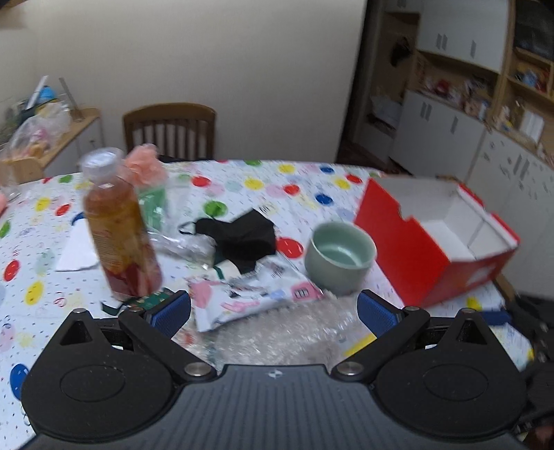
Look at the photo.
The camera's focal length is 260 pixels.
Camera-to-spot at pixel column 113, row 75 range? Roughly 838 mm.
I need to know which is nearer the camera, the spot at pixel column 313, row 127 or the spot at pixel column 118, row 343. The spot at pixel column 118, row 343 is the nearer one.
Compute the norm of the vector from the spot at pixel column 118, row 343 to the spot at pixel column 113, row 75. It's about 1243 mm.
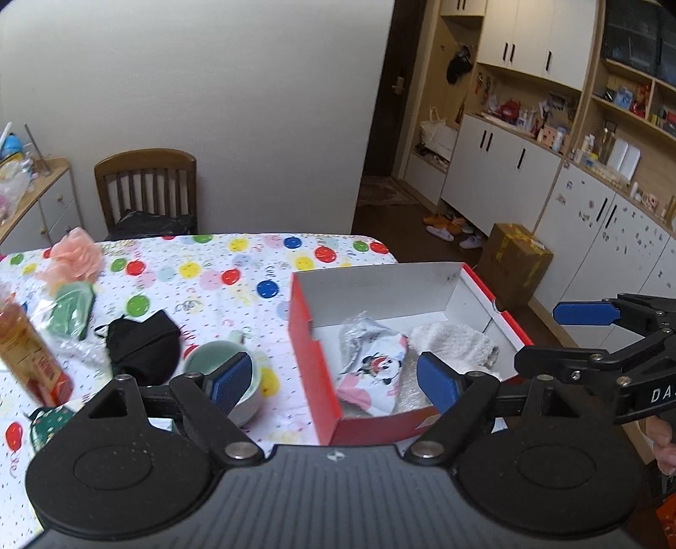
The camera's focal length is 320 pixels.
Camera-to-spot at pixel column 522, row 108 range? Roughly 1884 mm.
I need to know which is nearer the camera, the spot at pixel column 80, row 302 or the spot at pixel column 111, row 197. The spot at pixel column 80, row 302 is the nearer one.
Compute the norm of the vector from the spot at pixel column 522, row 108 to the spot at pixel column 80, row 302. It's about 2769 mm.
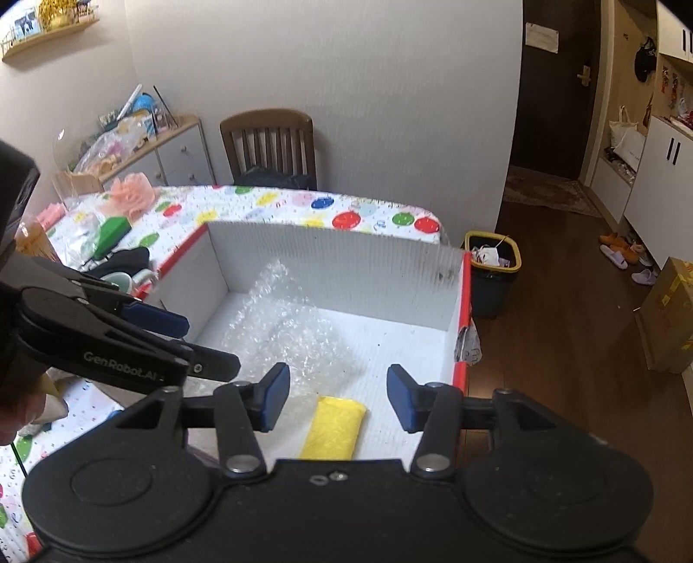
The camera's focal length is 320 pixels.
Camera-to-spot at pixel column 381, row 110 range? Roughly 1017 mm.
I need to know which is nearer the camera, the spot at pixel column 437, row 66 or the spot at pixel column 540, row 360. The spot at pixel column 437, row 66 is the nearer one.
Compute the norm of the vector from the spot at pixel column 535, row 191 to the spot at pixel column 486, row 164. It's about 1397 mm.
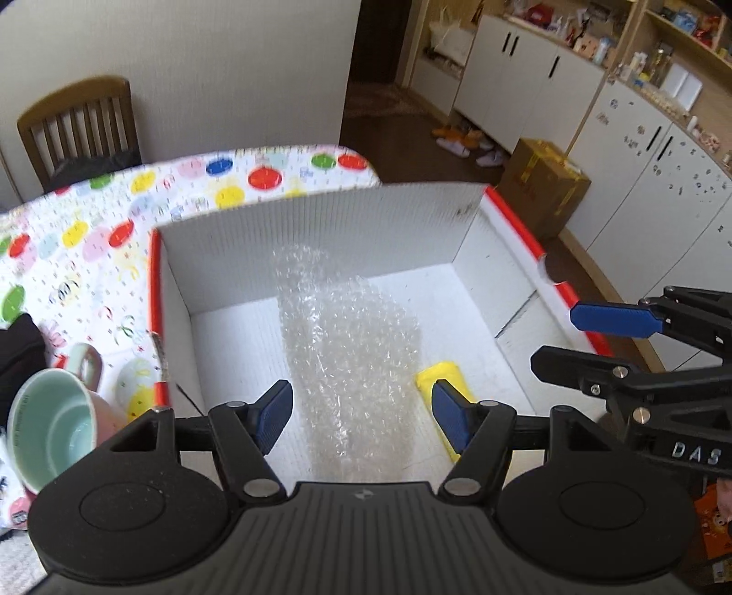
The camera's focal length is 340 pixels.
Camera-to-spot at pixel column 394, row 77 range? Roughly 2517 mm.
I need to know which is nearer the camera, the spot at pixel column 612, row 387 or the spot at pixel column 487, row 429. The spot at pixel column 487, row 429 is the nearer one.
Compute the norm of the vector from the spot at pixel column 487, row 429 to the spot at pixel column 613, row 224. It's about 1781 mm.
